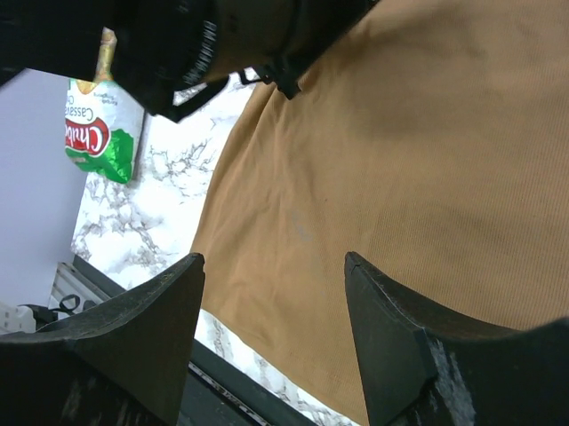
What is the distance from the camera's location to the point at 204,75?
135 millimetres

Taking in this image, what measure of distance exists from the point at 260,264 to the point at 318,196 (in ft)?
0.292

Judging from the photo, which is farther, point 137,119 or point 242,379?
point 137,119

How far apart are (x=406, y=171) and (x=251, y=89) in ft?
0.731

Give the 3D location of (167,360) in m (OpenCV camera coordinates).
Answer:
(-0.036, 0.044, 0.104)

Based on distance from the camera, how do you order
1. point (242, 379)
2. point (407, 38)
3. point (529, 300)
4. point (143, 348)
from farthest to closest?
1. point (242, 379)
2. point (407, 38)
3. point (529, 300)
4. point (143, 348)

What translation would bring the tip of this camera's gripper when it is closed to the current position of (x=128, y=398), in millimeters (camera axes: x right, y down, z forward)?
(-30, 22, -70)

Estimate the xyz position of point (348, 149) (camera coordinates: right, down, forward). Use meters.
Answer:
(0.051, -0.054, 0.290)

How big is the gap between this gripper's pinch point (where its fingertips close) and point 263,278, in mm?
185

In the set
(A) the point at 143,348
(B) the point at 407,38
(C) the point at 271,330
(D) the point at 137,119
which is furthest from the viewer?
(D) the point at 137,119

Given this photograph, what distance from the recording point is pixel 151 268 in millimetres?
477

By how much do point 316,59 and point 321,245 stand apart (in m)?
0.144

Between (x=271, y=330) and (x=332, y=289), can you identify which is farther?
(x=271, y=330)

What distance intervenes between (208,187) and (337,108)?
0.178m

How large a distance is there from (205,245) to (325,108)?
0.196 meters

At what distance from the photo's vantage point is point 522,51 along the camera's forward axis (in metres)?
0.216

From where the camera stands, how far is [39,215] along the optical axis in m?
0.681

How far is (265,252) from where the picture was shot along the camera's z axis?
0.332 m

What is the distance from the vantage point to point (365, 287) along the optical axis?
0.109m

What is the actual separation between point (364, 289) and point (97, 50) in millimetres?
115

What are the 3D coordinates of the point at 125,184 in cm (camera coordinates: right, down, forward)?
(-26.7, -5.1, 57.5)

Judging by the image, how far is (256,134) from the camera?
0.367 meters

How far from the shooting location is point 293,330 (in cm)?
29.6

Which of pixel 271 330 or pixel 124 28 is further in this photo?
pixel 271 330

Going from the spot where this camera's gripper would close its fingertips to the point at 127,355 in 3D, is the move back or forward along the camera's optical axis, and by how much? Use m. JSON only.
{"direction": "back", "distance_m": 0.070}

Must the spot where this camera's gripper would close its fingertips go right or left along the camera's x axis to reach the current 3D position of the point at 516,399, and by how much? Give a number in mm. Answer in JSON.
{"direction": "right", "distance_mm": 35}

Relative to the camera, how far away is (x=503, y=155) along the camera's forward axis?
213 millimetres
